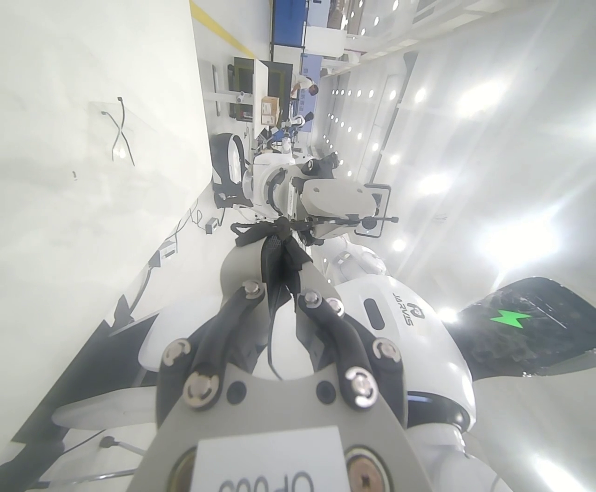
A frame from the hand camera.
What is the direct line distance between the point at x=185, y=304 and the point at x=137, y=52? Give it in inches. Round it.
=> ~20in
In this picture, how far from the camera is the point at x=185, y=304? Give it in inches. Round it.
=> ~20in
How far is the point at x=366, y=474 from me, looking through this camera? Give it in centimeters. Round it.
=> ~5cm
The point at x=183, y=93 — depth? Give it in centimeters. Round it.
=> ~53cm
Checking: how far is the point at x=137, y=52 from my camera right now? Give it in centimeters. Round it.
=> ~37cm
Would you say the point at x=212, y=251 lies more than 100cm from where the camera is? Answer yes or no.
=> yes
